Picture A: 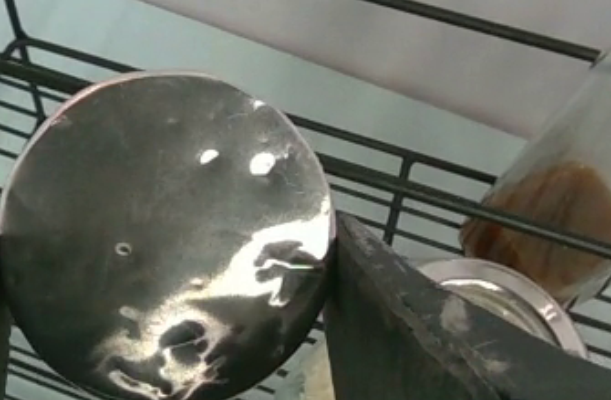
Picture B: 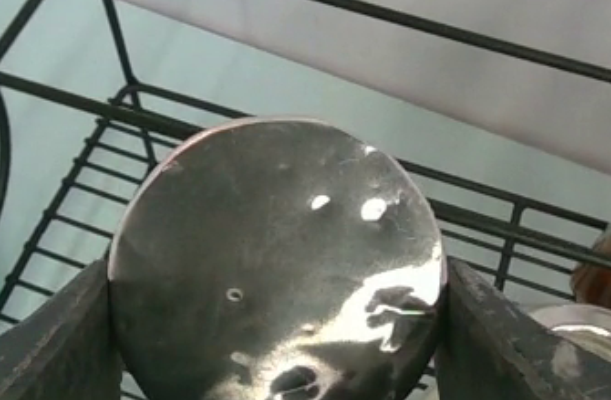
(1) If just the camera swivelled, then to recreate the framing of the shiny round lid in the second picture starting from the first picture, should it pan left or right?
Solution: left
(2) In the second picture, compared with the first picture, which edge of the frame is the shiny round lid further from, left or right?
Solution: left
